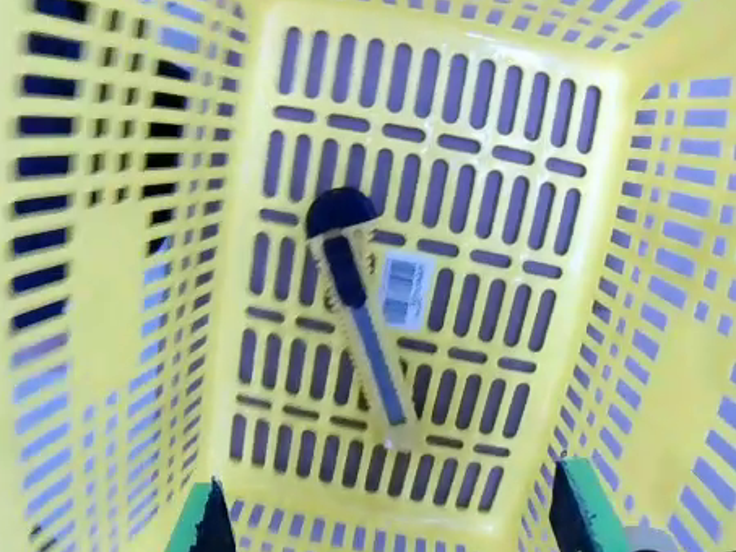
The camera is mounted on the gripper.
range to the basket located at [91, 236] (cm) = 18.5
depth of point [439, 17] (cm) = 25.8
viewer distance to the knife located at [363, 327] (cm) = 29.8
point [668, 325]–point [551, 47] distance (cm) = 14.2
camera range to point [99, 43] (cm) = 16.1
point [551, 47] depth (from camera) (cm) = 26.2
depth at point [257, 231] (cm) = 30.1
